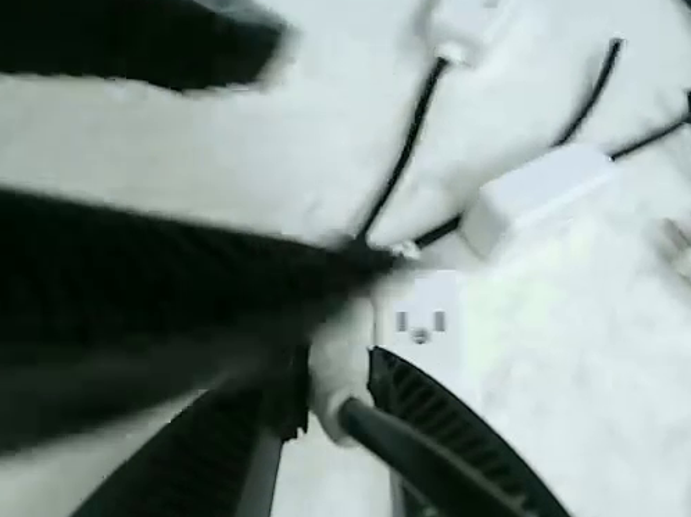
The held plug @ (344, 355) appears at a camera distance of 0.120 m.
The camera's distance to point (351, 68) is greater than its distance to point (475, 494) by 0.197 m.
The distance from point (414, 405) to the held plug @ (344, 355) is 0.017 m.
The 3D distance between point (416, 43) and point (319, 61) comes to 0.043 m.
Relative to the camera, point (529, 288) sits at a depth of 0.226 m.
The distance from the camera to point (448, 510) is 0.077 m.
Point (319, 61) is more remote from the camera than point (414, 405) by 0.165 m.
